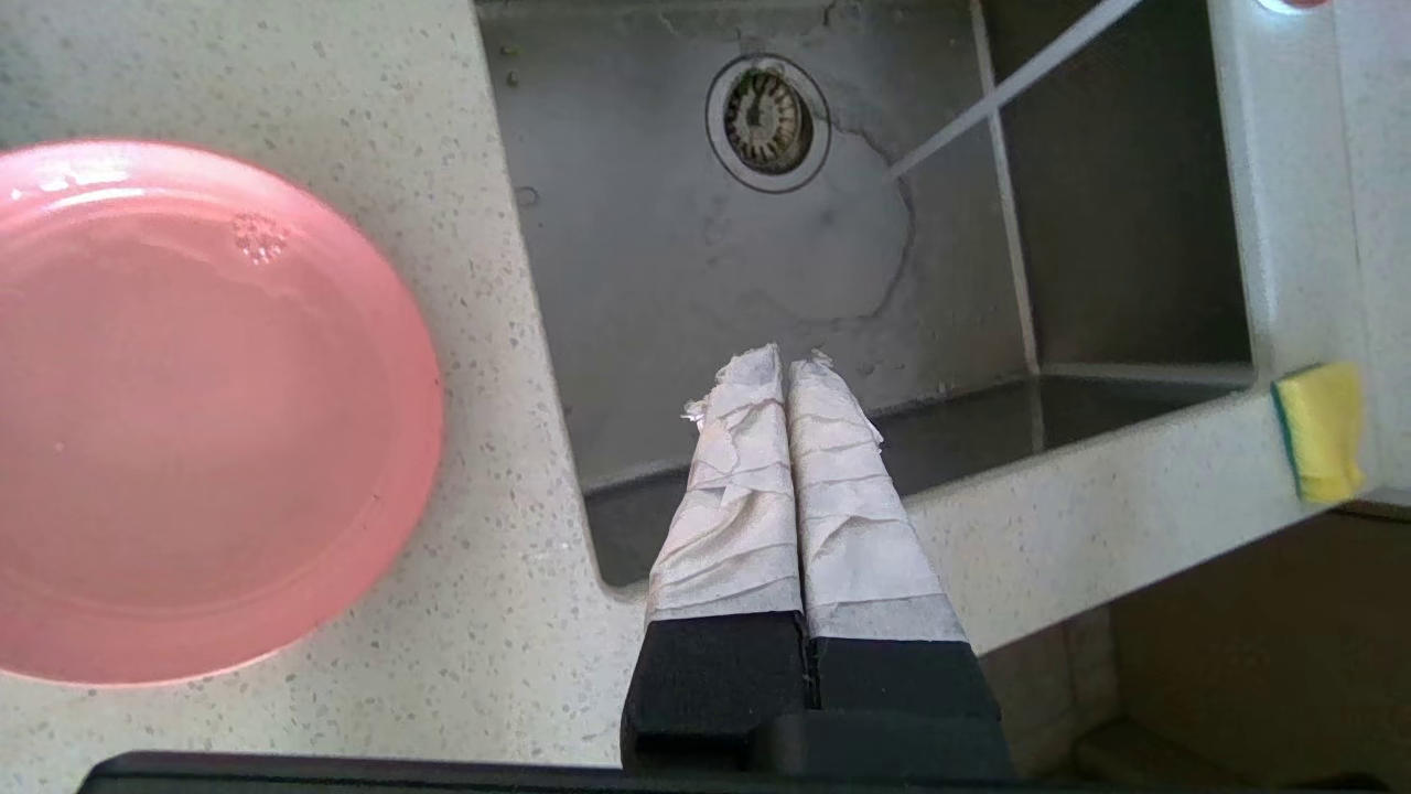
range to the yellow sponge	0.494 meters
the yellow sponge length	0.099 meters
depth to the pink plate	0.283 meters
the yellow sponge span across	0.055 meters
